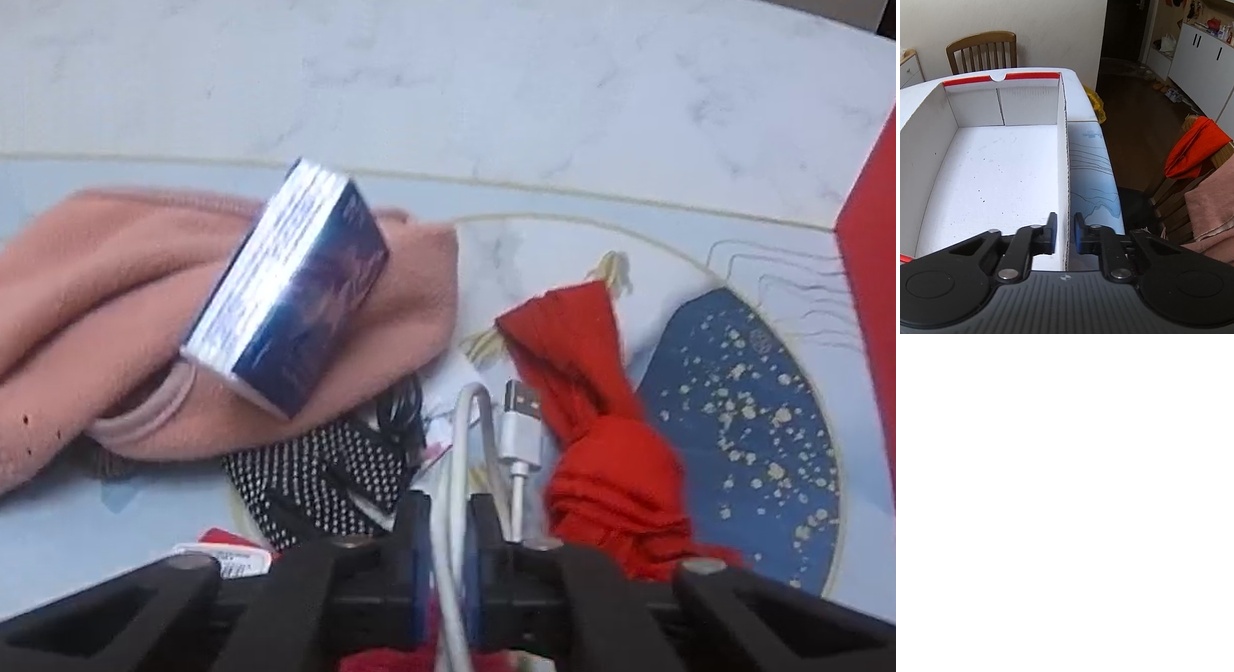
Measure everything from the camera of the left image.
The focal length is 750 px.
the blue box located at (295,293) max extent: 7.5 cm
the blue box located at (295,293) depth (from camera): 22.3 cm
